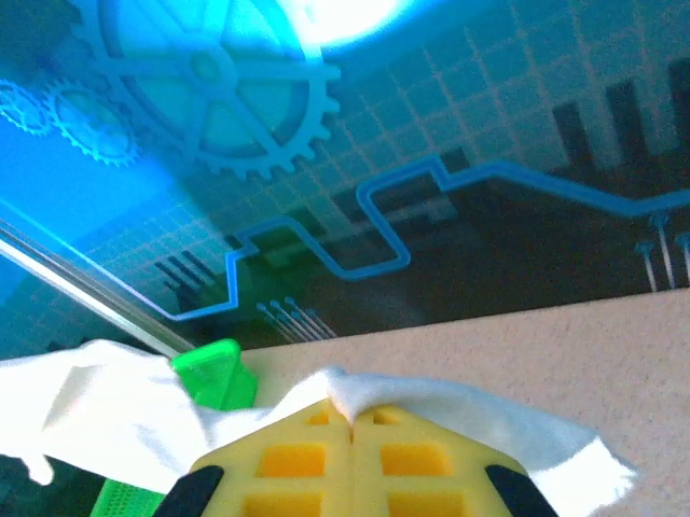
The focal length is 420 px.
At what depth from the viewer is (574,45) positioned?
335 millimetres

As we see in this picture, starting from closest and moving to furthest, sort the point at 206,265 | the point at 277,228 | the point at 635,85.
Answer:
the point at 635,85 < the point at 277,228 < the point at 206,265

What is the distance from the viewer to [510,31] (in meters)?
0.34

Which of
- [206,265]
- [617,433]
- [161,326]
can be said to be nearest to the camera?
[617,433]

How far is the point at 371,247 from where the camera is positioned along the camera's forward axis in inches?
22.94

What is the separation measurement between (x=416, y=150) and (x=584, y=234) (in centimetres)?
21.6

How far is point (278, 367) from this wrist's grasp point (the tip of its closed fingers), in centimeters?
77.9

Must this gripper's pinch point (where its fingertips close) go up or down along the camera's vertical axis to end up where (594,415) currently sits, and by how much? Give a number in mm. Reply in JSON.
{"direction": "down", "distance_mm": 136}

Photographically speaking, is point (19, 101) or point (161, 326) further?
point (161, 326)

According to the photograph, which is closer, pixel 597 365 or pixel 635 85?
pixel 635 85

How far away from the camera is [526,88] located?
1.215 ft

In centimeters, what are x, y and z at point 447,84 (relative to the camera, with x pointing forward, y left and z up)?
(38.5, -9.3, 16.4)

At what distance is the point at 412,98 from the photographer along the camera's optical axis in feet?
1.32

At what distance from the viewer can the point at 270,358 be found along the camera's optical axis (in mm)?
877

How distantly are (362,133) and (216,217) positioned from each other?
0.908 feet

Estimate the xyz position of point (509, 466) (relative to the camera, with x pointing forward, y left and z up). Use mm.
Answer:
(63, -24, -31)

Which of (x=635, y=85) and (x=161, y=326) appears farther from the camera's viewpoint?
(x=161, y=326)

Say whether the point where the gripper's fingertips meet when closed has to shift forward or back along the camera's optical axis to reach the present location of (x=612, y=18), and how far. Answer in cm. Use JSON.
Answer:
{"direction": "forward", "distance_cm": 22.2}

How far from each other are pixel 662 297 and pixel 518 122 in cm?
30.2

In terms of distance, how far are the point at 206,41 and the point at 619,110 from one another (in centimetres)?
38.7

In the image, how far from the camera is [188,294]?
81.6cm

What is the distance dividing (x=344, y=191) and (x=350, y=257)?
0.411 ft

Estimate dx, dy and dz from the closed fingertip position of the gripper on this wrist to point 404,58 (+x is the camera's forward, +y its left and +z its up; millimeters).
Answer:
(284, -51, 218)

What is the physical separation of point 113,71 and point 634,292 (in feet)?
2.20

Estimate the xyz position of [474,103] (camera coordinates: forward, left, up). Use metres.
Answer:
(0.393, -0.120, 0.149)

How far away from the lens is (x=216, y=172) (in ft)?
1.79

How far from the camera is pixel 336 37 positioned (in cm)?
37.7
